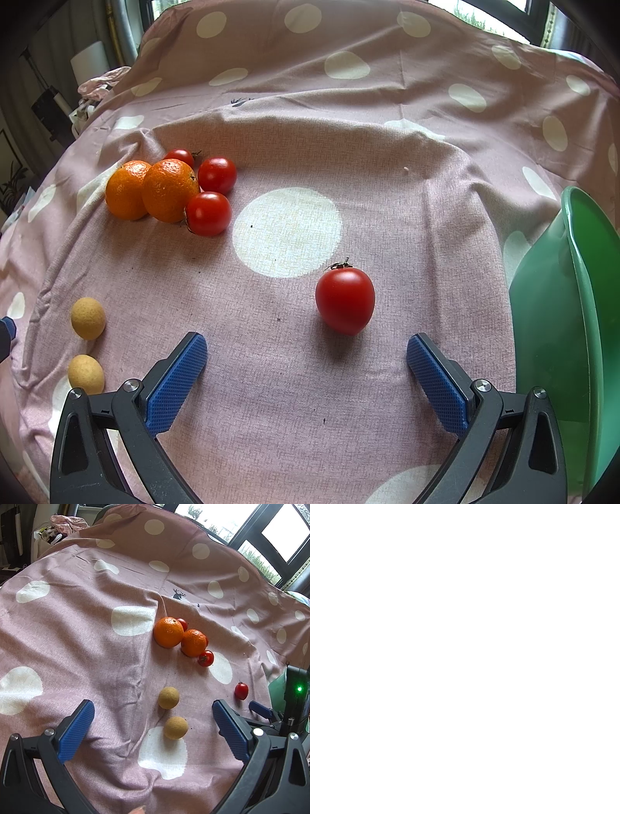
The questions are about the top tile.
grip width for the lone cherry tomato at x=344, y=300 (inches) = 1.1
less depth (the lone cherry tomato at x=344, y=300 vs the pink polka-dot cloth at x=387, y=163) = lone cherry tomato
